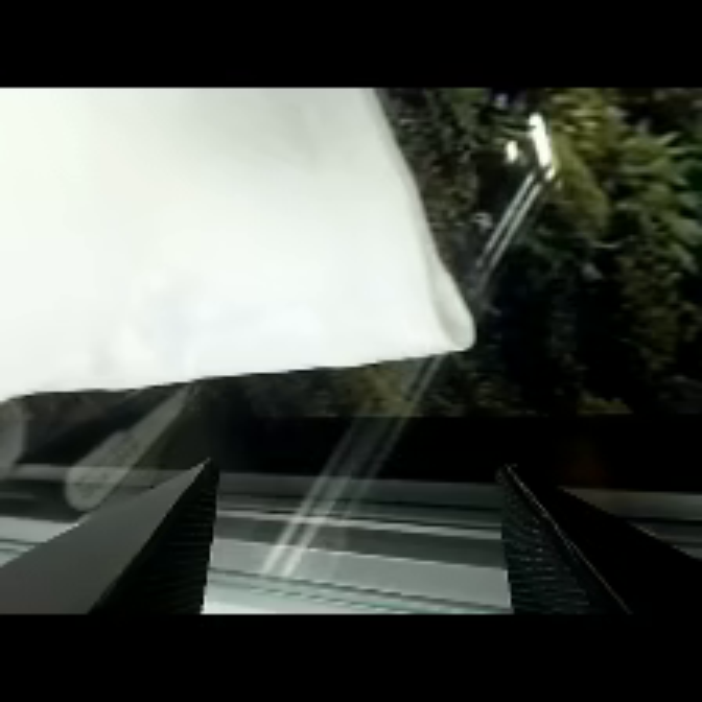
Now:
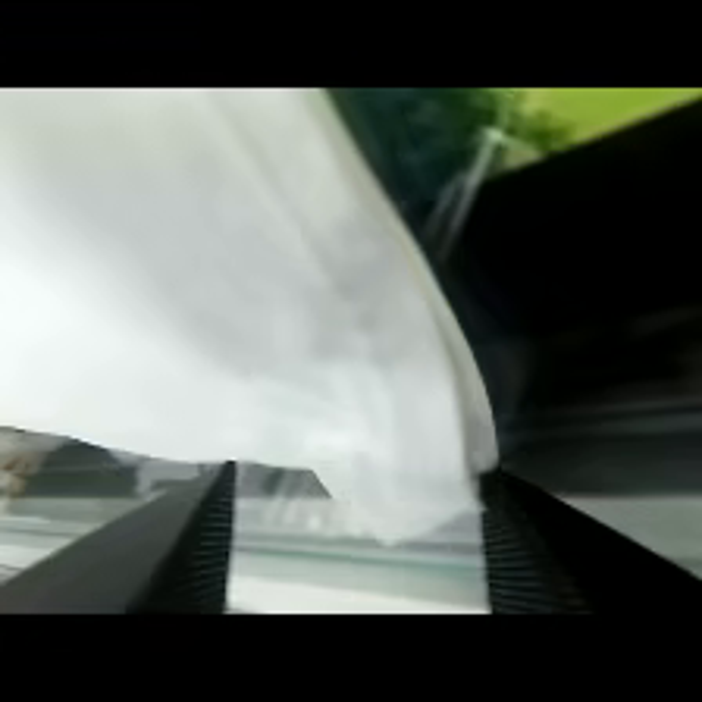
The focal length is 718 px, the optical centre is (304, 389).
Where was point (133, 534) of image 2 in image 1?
on the gripper
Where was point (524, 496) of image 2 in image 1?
on the gripper
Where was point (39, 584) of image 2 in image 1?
on the gripper
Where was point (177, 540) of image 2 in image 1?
on the gripper
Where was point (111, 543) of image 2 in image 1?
on the gripper
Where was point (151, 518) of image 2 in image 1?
on the gripper
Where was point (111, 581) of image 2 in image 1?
on the gripper
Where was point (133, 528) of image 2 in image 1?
on the gripper
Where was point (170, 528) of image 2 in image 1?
on the gripper
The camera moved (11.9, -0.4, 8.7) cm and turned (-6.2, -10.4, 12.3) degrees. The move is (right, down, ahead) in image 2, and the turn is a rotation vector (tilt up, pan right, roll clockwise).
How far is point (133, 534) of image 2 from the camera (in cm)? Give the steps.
Same point in image 1: it moves with the camera, so can't triangulate
Estimated depth ~ 13.1 cm
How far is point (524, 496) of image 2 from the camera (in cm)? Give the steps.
Same point in image 1: it moves with the camera, so can't triangulate
Estimated depth ~ 15.4 cm
